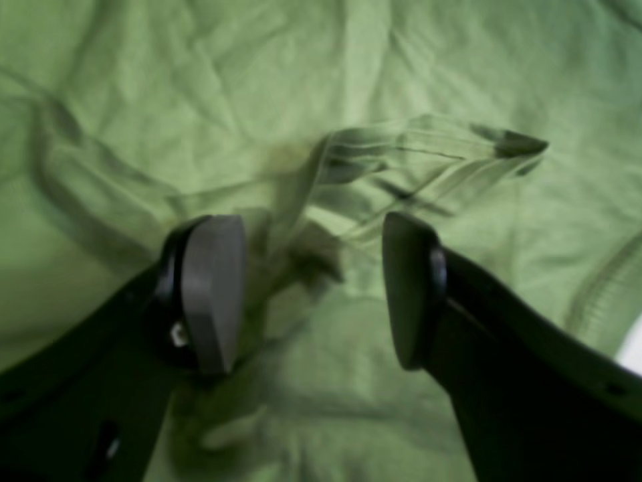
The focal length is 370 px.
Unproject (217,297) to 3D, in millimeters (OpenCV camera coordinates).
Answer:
(-25, 13, 86)

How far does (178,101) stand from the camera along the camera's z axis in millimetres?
151

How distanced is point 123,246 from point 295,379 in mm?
92

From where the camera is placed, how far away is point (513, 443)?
0.07 m

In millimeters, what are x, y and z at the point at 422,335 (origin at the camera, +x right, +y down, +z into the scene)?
(24, 23, 89)

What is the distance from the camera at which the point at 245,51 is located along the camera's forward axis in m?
0.16

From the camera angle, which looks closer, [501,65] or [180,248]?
[180,248]

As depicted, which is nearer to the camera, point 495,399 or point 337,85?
point 495,399

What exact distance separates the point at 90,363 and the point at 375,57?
0.537 ft

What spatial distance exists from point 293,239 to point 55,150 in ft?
0.33

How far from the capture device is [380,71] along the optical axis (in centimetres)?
16.9

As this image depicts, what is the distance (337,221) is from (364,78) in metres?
0.07

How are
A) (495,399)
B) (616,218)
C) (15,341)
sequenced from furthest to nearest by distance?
(616,218)
(15,341)
(495,399)

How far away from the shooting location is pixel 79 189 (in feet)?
0.46

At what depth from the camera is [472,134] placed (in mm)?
179

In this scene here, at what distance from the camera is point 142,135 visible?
0.15 m

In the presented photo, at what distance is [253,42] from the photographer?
157mm

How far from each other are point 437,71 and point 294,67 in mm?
68

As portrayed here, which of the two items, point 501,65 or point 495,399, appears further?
point 501,65

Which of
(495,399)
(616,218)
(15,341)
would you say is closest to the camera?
(495,399)

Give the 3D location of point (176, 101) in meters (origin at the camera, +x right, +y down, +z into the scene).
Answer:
(-0.060, -0.058, 0.151)

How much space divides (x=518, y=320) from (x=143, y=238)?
0.14 m

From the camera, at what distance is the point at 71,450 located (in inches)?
2.17
